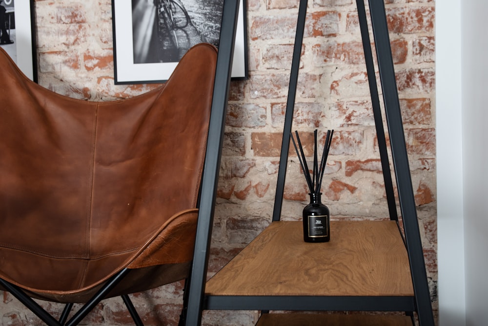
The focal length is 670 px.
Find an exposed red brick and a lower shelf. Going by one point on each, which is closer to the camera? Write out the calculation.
Exposed red brick: pixel (338, 53), depth ~ 177.8 cm
Lower shelf: pixel (319, 263), depth ~ 120.8 cm
Compare the depths: 120.8 < 177.8
Closer to the camera: lower shelf
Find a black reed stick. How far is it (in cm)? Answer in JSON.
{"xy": [316, 168], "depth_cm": 142.3}
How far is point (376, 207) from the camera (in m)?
1.77
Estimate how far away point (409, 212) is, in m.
1.04
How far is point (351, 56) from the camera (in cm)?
177.3
